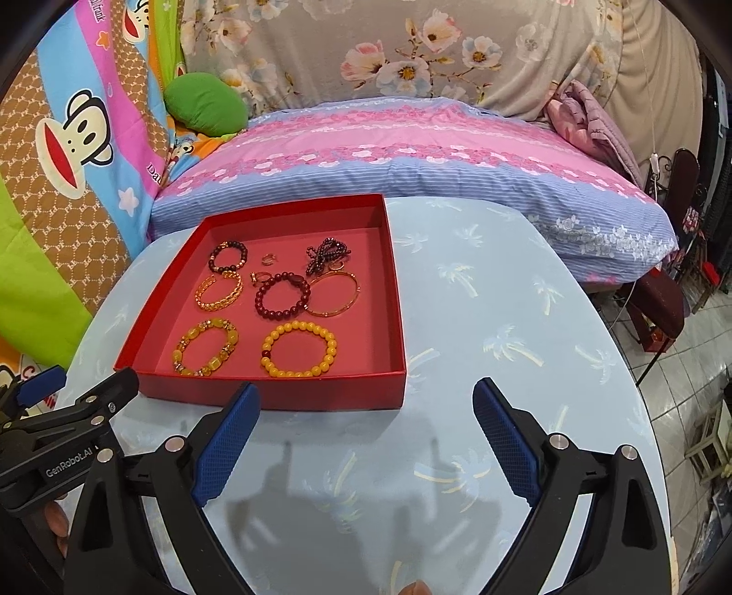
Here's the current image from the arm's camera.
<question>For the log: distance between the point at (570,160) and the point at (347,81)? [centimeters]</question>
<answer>~87.3cm</answer>
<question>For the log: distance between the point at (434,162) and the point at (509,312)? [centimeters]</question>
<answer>~32.9cm</answer>
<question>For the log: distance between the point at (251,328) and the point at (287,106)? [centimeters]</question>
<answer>~113.9cm</answer>
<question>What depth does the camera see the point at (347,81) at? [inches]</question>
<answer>~34.4in</answer>
